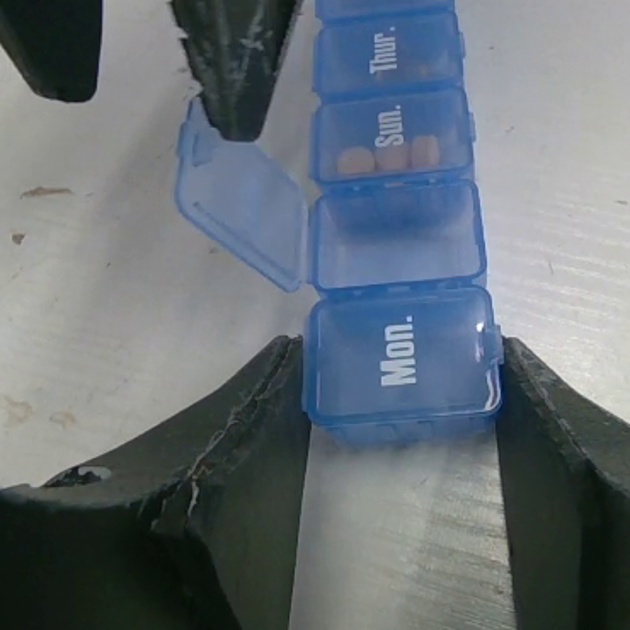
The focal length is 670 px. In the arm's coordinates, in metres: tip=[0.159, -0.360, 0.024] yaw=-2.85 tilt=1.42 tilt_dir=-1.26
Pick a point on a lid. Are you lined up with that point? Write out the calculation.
Lid: pixel (416, 353)
Going straight down, the gripper lands at: (404, 354)
Offset right in the image ≈ 0.004 m
Offset up in the image ≈ -0.007 m
Image right, in the arm's axes = (cos(yaw), sin(yaw)) = (cos(-2.85), sin(-2.85)) = (-0.958, -0.287)
Image up, in the arm's axes = (-sin(yaw), cos(yaw)) = (0.287, -0.958)
Move = offset right · image right + offset up · image up = 0.004 · (-0.958, -0.287) + (-0.007) · (0.287, -0.958) = (-0.006, 0.006) m
Goal = tip + move = (0.159, -0.360) + (-0.006, 0.006) = (0.153, -0.354) m
Distance to move = √((-0.006)² + 0.006²) = 0.008 m
Lined up (within 0.02 m)? 0.008 < 0.02, so yes
